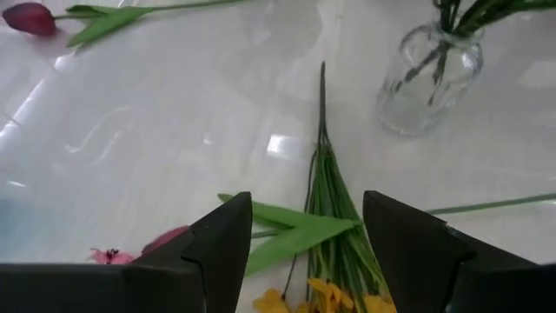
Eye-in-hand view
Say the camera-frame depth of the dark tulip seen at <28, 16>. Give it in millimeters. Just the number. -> 316
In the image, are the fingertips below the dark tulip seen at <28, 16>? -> yes
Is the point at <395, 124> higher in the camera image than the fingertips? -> yes
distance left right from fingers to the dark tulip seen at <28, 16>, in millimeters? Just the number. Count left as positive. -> +296
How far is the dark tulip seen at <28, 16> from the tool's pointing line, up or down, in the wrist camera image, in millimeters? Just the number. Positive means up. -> +99
